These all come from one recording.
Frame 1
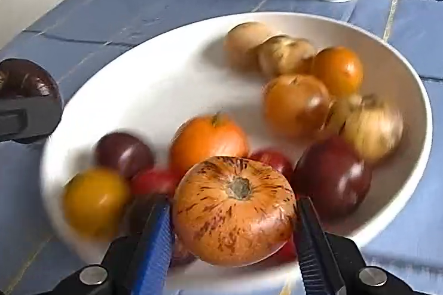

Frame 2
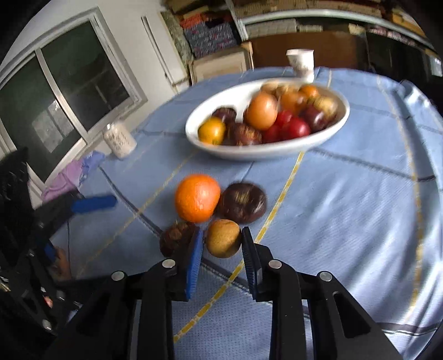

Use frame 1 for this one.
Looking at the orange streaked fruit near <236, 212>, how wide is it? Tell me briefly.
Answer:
Maybe 3.9 centimeters.
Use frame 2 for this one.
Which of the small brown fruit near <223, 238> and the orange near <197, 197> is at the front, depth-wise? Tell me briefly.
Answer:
Closer: the small brown fruit
